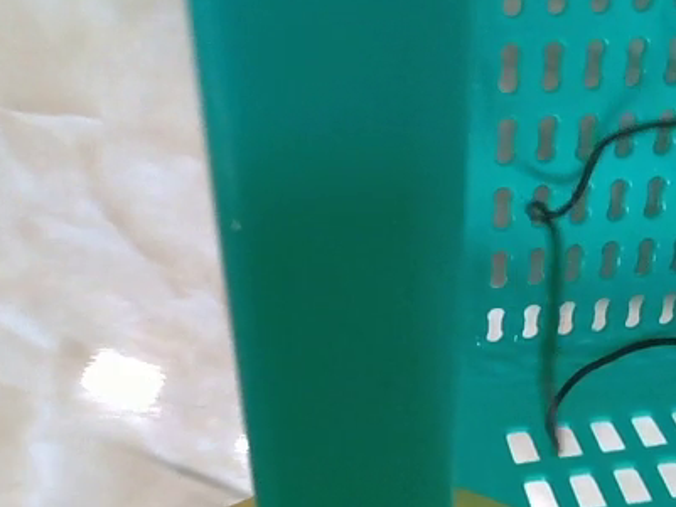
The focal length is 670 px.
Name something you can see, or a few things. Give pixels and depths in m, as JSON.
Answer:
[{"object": "teal basket", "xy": [332, 201], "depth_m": 0.040}]

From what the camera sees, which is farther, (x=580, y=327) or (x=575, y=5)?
(x=580, y=327)

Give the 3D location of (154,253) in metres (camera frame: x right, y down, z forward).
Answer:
(-0.050, 0.000, 0.184)

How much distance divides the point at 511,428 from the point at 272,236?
139 mm

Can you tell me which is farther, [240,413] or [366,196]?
[240,413]

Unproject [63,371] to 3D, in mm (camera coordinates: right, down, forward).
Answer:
(-80, 34, 195)

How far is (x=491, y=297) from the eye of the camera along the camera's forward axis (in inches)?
6.99

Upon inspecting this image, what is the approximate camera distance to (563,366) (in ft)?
0.587

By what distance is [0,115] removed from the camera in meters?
0.176

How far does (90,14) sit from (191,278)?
0.236 feet

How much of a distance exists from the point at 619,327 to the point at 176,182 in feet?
0.416

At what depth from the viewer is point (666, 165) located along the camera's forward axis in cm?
16.8

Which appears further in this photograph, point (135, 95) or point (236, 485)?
point (236, 485)

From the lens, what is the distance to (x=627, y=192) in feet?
0.558

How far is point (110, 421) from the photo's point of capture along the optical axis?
0.652 feet

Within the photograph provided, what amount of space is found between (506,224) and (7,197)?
0.437 ft

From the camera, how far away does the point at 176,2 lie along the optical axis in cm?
16.7

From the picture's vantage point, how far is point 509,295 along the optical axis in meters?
0.178
